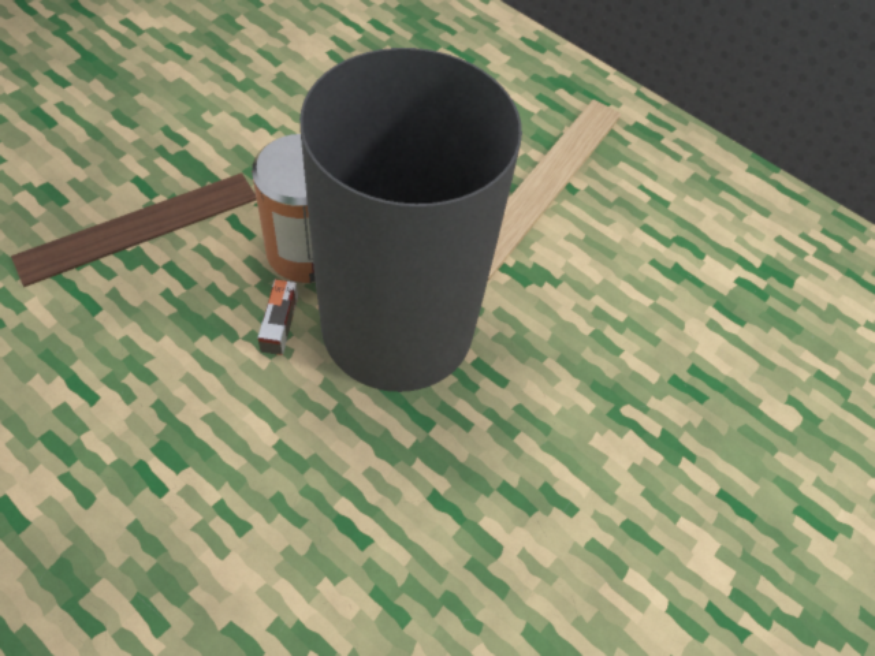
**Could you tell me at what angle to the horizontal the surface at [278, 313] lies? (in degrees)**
1

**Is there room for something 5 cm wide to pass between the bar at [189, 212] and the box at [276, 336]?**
yes

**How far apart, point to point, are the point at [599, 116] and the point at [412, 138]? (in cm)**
31

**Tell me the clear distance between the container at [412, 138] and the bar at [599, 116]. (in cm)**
2

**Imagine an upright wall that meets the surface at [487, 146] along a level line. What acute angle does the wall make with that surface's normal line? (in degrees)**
90

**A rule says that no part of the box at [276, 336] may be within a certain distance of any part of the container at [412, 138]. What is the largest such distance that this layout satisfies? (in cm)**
2

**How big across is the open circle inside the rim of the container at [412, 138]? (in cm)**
13

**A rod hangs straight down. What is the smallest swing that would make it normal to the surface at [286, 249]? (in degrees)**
90

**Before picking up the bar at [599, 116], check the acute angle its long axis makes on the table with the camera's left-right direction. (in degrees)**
56

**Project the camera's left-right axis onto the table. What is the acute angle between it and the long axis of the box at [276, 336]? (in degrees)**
83

